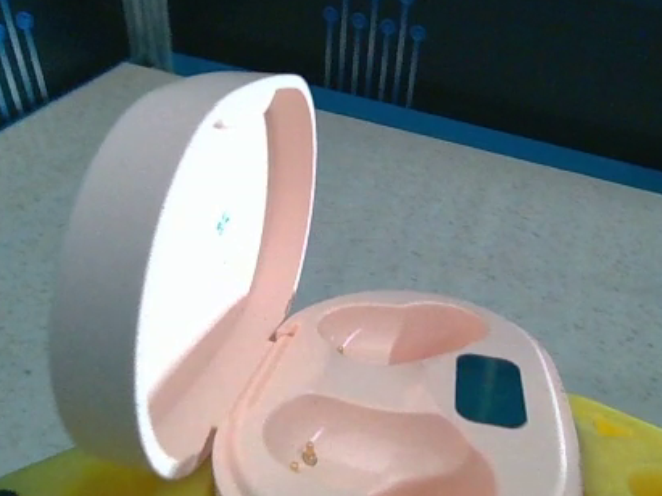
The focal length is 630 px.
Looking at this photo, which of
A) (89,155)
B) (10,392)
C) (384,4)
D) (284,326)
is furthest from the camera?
(384,4)

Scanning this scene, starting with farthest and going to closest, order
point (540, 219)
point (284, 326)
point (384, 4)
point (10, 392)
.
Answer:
point (384, 4)
point (540, 219)
point (10, 392)
point (284, 326)

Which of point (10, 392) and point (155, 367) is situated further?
point (10, 392)

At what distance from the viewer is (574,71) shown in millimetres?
648

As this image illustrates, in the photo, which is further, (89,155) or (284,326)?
(89,155)

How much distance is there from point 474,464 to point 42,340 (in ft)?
1.477

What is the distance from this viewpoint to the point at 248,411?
68 millimetres

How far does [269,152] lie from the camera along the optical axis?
0.299ft

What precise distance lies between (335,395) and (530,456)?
0.072ft

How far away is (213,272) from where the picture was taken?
0.083m

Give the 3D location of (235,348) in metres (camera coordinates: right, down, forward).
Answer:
(-0.012, 0.013, 0.084)

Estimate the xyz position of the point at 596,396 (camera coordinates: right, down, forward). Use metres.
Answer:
(0.184, 0.103, 0.425)

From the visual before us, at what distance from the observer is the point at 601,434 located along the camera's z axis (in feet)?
0.234

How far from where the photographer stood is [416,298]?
9.8cm

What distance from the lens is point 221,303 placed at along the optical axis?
86mm

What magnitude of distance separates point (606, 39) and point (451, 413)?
655mm

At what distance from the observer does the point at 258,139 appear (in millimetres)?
87

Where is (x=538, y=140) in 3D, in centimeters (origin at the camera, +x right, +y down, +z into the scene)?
(24.5, -12.6, 71.2)

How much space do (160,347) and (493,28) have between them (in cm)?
66.9

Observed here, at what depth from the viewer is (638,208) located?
1.970ft

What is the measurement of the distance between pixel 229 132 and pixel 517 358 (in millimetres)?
47

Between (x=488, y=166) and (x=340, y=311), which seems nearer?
(x=340, y=311)

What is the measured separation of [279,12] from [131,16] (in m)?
0.204
